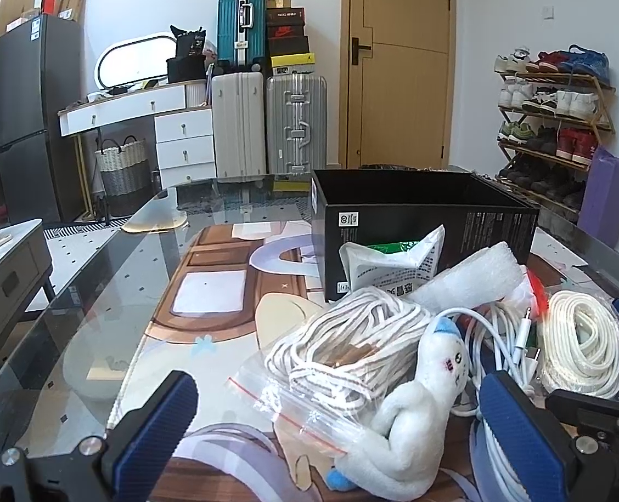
The depth at the white plush toy at [418, 404] is 12 cm.
From the lens, the spot at pixel [290, 269] is about 29 cm away.
distance from the spot at pixel [303, 208] to the white plush toy at [418, 404] is roughly 36 cm
The distance separating the spot at pixel [485, 20] and the spot at pixel [564, 170] is roughly 133 cm.
The spot at pixel [564, 170] has a depth from the camera of 137 cm.
